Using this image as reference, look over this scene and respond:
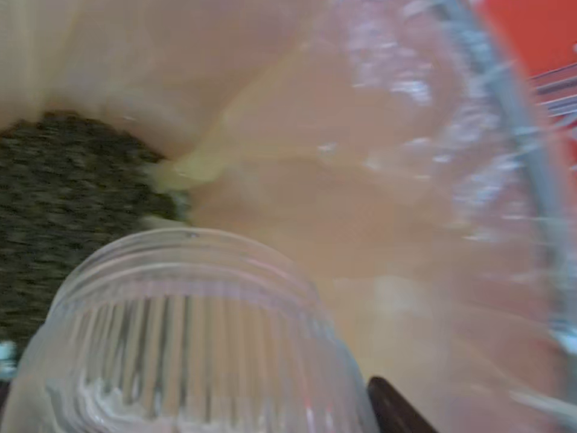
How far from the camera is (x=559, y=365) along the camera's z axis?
12.8 cm

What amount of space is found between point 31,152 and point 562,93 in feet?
1.730

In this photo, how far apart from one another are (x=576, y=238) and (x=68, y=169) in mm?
281

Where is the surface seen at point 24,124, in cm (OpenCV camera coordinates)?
(-18.9, -6.1, 25.3)

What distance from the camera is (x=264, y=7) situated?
0.443 feet

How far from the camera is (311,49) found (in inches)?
5.36

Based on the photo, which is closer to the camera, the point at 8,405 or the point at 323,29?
the point at 8,405

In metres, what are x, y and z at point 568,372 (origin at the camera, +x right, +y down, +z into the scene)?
(0.068, 0.035, 0.128)

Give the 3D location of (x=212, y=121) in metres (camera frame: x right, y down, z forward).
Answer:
(-0.039, -0.045, 0.199)

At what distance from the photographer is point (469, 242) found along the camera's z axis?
0.459 feet

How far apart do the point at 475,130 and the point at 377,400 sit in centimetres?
7.6

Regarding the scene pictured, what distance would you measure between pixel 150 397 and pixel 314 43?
10.9cm

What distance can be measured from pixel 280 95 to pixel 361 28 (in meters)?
0.039

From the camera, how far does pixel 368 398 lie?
0.319 feet

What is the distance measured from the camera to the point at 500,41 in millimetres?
126

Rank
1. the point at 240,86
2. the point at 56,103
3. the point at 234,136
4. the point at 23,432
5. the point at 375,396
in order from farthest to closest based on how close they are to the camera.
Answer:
the point at 56,103, the point at 234,136, the point at 240,86, the point at 375,396, the point at 23,432

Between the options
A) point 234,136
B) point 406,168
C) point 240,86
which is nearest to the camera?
point 406,168

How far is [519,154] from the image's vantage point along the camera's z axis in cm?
13.1

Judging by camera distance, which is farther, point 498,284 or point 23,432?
point 498,284

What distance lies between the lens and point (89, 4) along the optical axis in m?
0.144

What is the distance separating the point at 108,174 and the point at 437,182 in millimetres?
244

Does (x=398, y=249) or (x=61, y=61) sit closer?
(x=398, y=249)

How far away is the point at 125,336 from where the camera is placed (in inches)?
3.01
